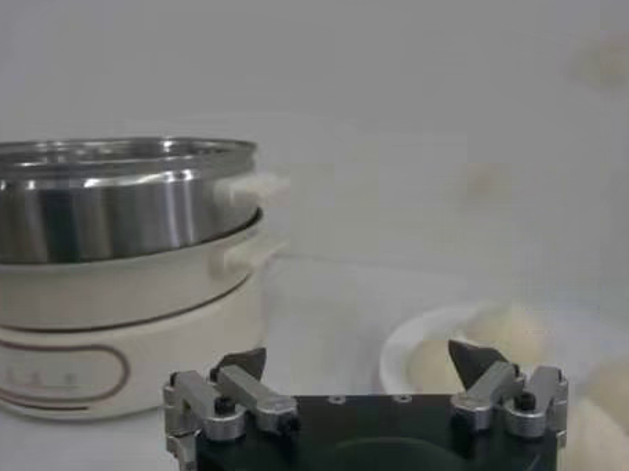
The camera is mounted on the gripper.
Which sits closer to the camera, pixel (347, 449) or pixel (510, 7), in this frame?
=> Pixel (347, 449)
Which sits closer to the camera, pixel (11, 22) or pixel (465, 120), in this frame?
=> Pixel (465, 120)
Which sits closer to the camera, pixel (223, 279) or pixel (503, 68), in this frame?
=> Pixel (223, 279)
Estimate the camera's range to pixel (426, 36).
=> 0.680 meters
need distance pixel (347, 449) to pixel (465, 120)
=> 0.648 meters
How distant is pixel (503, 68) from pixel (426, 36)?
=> 0.124 meters
